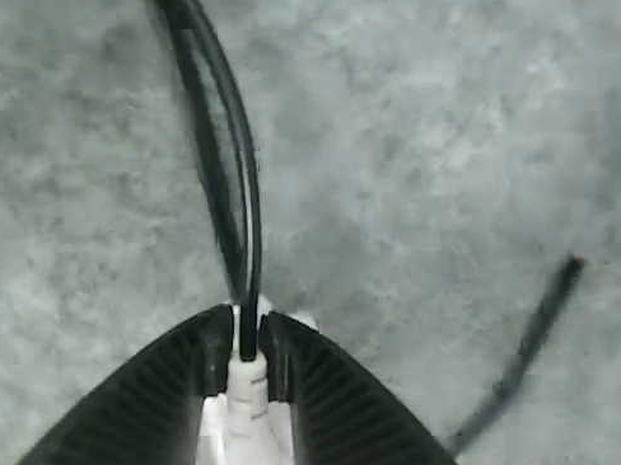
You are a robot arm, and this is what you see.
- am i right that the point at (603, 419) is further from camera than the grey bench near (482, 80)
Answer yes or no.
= Yes.
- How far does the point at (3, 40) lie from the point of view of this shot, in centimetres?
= 10.3
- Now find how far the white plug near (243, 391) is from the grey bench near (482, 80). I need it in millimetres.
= 77
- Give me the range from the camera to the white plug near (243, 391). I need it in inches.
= 4.7
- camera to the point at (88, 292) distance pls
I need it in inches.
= 5.1
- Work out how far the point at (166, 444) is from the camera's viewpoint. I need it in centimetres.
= 8.9
